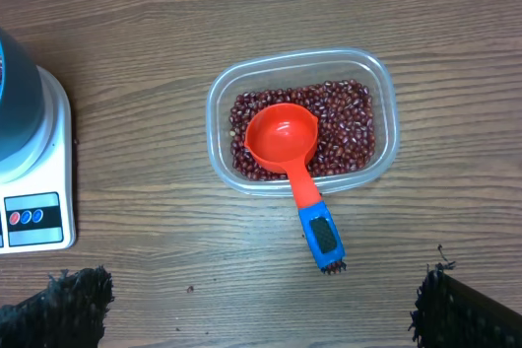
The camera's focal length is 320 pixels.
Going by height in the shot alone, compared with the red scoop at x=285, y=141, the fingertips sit lower.
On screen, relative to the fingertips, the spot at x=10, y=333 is lower.
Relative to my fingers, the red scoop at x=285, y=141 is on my right.
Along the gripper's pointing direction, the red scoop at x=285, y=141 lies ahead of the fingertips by 213 millimeters.
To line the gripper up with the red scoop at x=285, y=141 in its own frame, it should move 15 millimeters to the right and 30 millimeters down.
